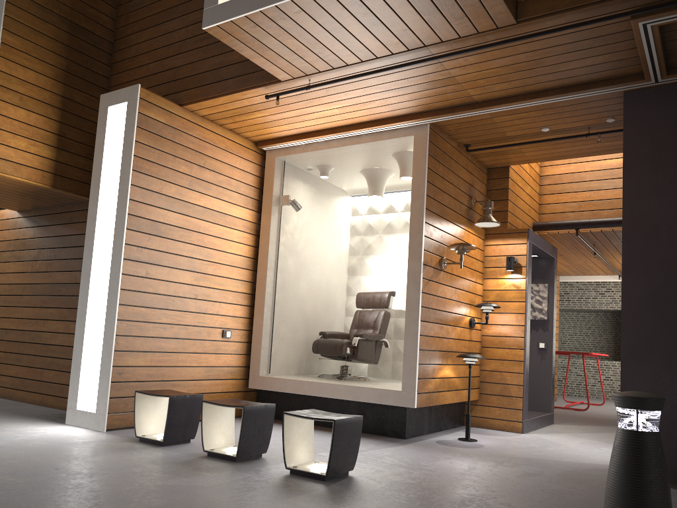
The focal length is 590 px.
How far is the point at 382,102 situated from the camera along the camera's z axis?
531 cm

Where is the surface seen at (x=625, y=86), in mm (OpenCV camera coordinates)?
(2242, -1540, 4581)

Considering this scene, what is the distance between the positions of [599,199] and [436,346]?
3.55m

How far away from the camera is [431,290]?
5663mm

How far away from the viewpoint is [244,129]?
6.23 m

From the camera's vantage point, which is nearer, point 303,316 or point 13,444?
point 13,444

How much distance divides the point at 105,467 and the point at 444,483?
7.11ft

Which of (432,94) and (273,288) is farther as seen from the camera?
(273,288)

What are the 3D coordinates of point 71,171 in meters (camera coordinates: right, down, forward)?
(-2.74, -1.14, 6.00)

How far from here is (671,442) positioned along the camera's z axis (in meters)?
4.36

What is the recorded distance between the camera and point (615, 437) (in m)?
3.33

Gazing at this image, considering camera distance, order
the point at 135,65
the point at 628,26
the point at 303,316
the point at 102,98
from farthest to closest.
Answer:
the point at 303,316
the point at 135,65
the point at 102,98
the point at 628,26

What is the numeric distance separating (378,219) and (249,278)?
2107 mm

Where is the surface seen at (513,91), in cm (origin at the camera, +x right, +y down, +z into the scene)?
(147, -161, 494)

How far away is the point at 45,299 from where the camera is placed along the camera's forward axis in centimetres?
654

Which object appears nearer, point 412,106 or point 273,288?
point 412,106

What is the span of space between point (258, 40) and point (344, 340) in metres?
3.36

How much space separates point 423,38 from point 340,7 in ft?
2.21

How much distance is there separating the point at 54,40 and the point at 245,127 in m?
2.05

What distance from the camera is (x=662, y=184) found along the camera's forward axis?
4.59 metres

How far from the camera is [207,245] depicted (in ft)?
19.6

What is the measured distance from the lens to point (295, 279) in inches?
273

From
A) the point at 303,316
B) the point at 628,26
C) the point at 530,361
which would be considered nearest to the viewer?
the point at 628,26
